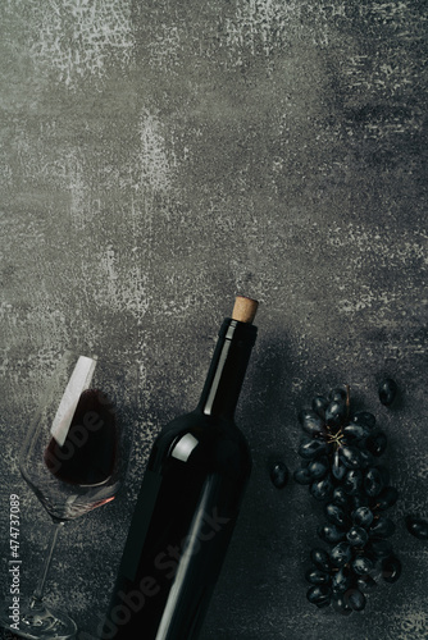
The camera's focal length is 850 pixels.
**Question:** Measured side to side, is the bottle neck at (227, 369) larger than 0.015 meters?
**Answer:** Yes.

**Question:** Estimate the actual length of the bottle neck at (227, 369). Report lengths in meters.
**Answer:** That's around 0.077 meters.

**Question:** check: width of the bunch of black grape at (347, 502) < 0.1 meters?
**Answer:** Yes.

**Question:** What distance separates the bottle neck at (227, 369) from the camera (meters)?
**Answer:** That's 0.685 meters.

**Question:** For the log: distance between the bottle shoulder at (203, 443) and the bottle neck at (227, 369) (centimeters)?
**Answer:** Roughly 6.3 centimeters in a straight line.

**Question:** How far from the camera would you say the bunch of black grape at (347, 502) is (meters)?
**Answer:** 0.731 meters from the camera.

